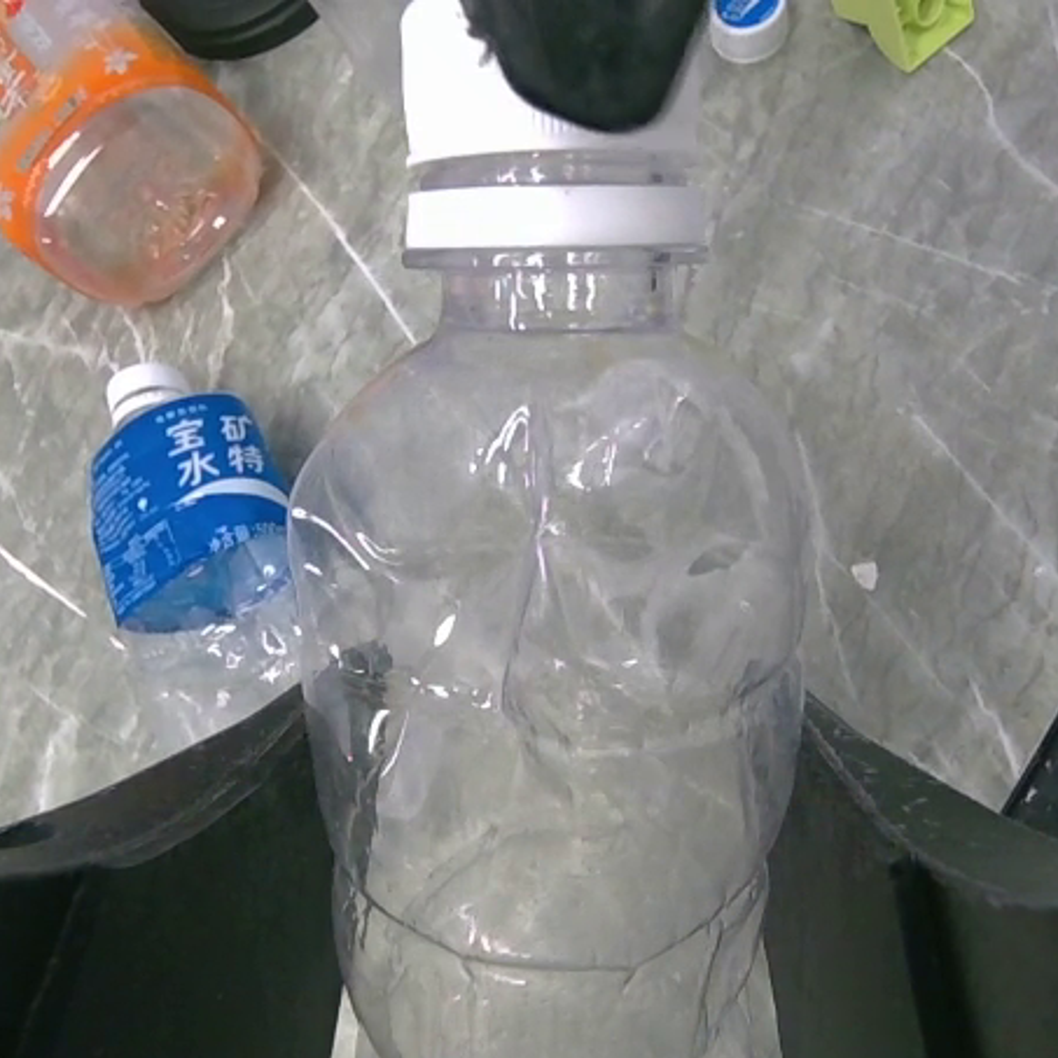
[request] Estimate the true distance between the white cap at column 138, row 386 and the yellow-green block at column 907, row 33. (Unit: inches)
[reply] 12.3
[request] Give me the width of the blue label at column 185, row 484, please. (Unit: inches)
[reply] 2.8
